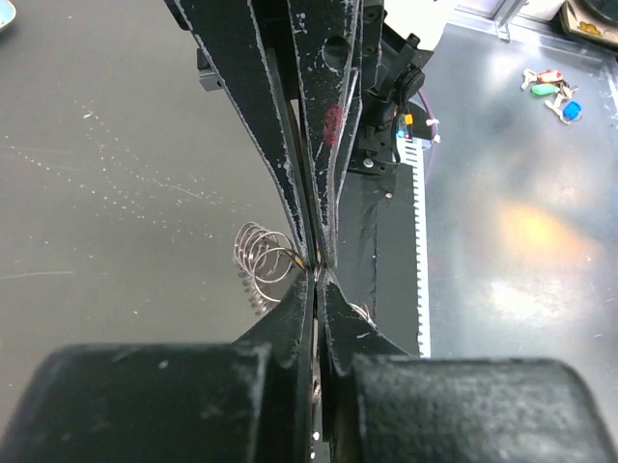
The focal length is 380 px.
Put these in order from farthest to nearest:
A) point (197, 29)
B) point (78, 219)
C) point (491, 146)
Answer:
point (491, 146) > point (78, 219) > point (197, 29)

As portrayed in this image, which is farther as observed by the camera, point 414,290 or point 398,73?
point 414,290

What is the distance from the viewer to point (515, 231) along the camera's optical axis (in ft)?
1.695

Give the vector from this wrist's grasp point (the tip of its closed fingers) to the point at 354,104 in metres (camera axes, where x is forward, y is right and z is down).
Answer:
(0.016, 0.017, -0.075)

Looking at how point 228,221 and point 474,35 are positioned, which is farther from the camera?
point 474,35

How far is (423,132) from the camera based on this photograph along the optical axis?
55.4 cm

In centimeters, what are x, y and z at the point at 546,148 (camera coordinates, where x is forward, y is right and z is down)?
(59.5, 37.0, -13.4)

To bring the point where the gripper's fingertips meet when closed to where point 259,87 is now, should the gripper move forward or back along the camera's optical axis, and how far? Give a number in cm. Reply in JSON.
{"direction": "back", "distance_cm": 3.8}

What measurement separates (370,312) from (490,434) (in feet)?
1.345

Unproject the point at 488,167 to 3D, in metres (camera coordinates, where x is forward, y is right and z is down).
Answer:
(0.553, 0.257, -0.096)

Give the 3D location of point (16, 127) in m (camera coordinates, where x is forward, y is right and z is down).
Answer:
(0.436, -0.347, -0.122)

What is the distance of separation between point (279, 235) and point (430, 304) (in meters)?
0.197

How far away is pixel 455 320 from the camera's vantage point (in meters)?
0.447

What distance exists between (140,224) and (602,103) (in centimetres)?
78.5

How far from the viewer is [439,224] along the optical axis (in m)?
0.498

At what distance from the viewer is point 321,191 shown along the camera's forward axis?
0.423 ft

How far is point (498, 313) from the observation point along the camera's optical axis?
0.462 metres

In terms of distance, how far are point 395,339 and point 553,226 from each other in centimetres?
30.5

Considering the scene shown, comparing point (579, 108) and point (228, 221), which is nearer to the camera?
point (228, 221)

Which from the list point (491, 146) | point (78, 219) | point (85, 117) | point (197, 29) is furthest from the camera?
point (491, 146)

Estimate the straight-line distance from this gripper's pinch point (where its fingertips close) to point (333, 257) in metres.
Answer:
0.012

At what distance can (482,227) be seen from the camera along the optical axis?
50.9 centimetres

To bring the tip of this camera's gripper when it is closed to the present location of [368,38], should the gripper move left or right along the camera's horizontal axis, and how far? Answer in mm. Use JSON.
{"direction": "right", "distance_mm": 20}

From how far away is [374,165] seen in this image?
19.77 inches

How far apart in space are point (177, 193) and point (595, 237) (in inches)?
22.89

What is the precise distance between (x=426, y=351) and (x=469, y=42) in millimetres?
545

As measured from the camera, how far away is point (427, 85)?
59.6 centimetres
